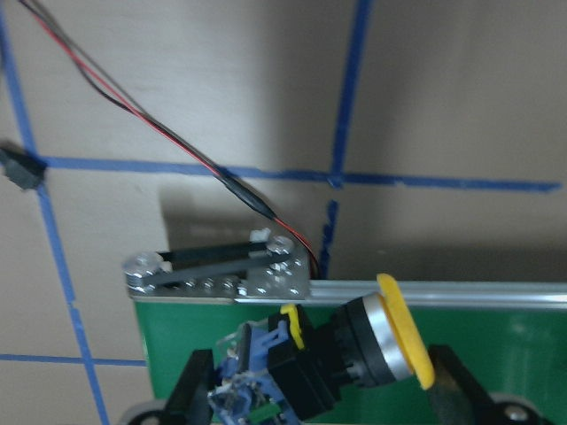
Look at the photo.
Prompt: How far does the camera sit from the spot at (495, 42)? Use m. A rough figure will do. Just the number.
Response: 0.27

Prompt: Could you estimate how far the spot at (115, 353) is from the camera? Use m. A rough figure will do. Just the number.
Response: 0.41

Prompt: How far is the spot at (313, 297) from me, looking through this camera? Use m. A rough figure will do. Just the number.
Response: 0.27

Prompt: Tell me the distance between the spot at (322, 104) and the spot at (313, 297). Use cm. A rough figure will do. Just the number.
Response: 13

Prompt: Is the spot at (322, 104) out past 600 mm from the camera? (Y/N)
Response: N

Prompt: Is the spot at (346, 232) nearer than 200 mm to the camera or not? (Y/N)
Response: N

